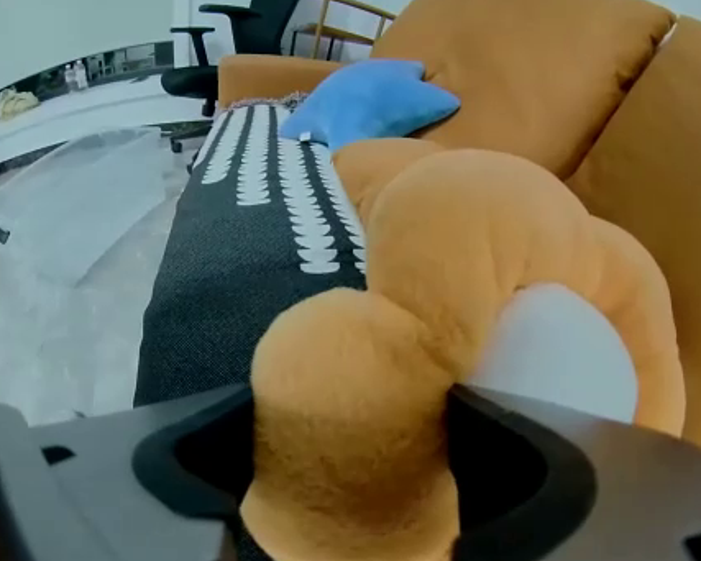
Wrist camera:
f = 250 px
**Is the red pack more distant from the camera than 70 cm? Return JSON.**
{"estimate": null}

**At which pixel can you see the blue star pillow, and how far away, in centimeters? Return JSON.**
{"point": [373, 100], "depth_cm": 35.9}

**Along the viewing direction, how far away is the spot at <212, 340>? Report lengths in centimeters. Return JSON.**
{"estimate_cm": 20.4}

